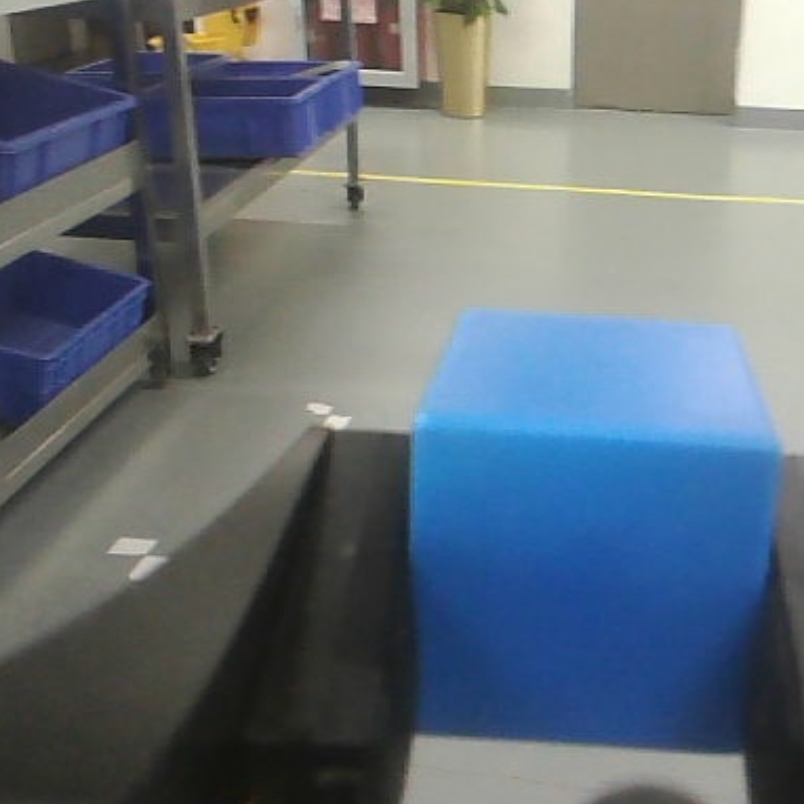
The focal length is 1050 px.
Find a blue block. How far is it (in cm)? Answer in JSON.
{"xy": [598, 455], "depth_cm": 8.9}
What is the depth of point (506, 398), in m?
0.093
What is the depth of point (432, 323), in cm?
283.6
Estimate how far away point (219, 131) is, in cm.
295.5
